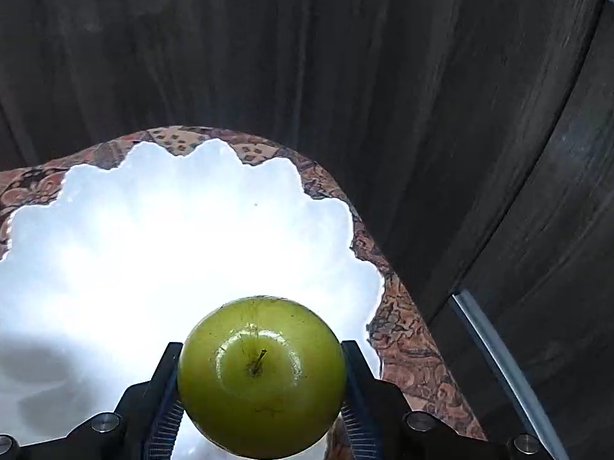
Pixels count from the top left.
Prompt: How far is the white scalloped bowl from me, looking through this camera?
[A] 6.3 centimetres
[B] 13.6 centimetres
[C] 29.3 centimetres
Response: C

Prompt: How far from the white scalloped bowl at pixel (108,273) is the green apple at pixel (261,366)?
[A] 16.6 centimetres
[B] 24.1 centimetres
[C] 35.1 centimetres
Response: B

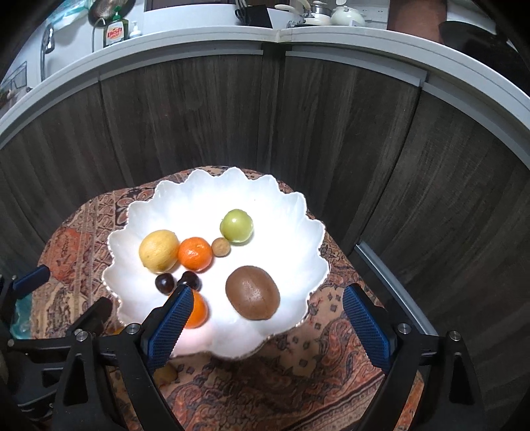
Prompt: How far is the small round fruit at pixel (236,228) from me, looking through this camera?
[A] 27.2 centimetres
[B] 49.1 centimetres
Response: A

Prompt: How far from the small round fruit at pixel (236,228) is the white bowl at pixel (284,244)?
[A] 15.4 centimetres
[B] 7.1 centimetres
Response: B

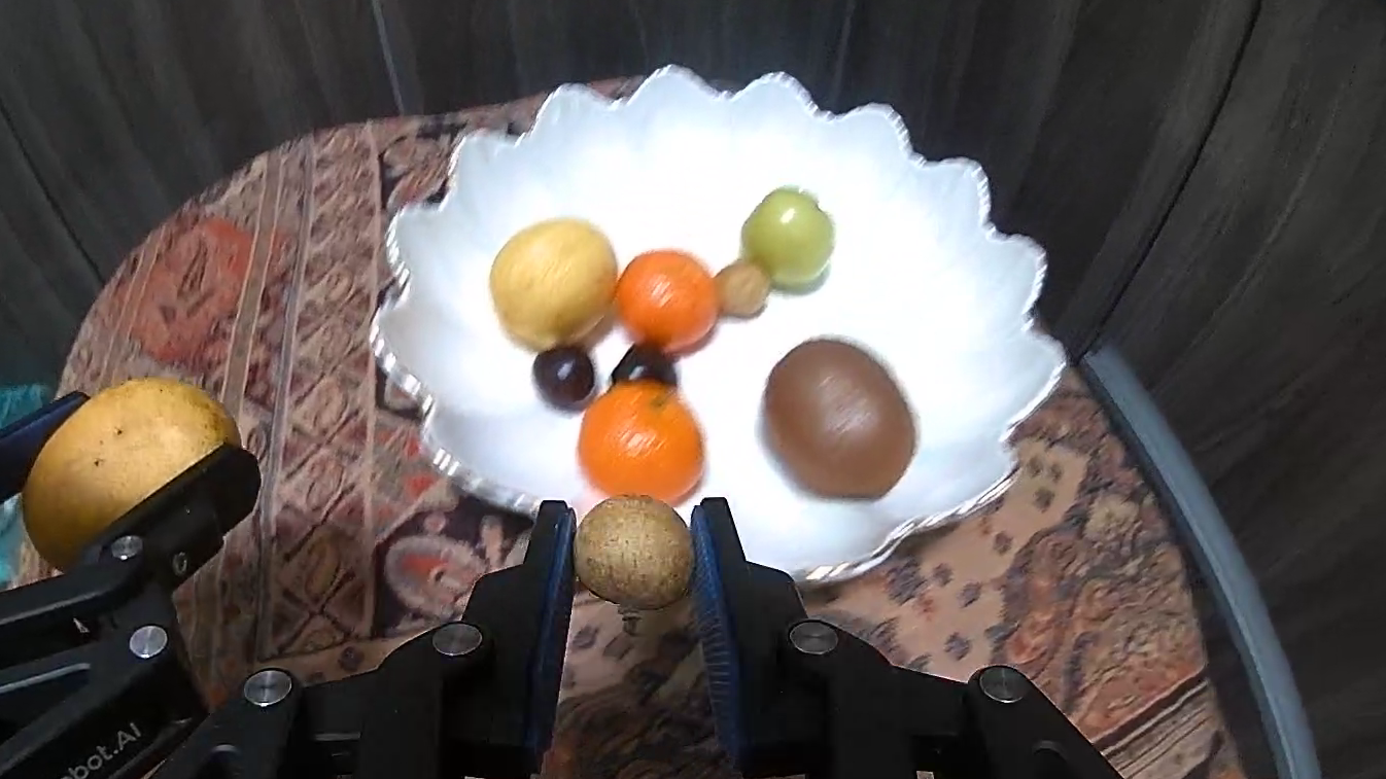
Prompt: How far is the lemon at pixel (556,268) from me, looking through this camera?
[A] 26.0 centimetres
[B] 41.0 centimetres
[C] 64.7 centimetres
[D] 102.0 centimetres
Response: A

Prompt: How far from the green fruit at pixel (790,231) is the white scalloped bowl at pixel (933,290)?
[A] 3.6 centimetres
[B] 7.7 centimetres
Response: B

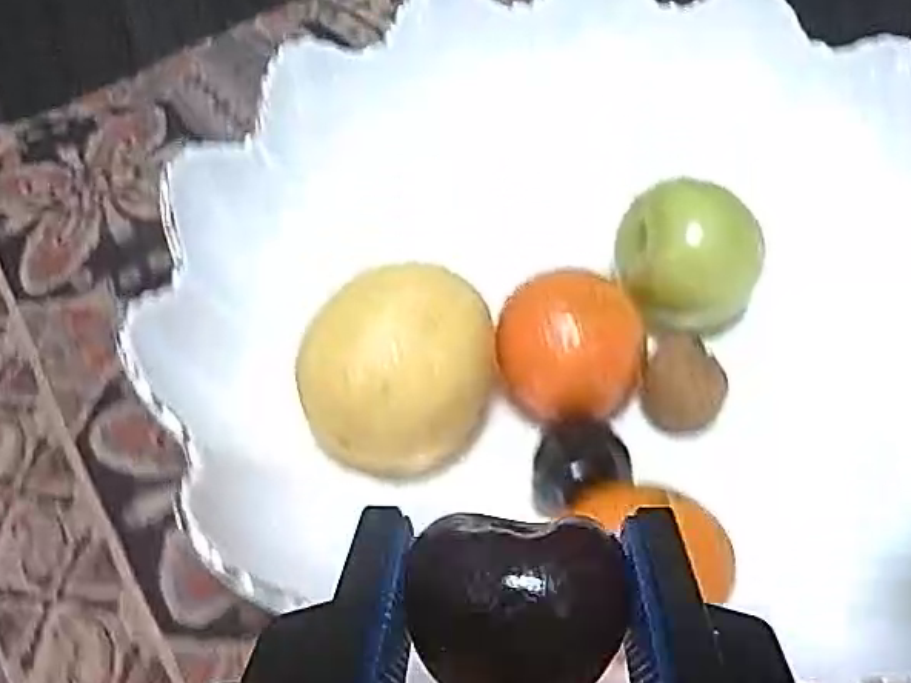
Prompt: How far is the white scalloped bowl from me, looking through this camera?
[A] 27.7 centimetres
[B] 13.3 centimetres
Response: A

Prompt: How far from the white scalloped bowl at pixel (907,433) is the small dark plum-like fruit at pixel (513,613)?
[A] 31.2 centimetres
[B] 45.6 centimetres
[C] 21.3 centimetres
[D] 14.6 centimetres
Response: C

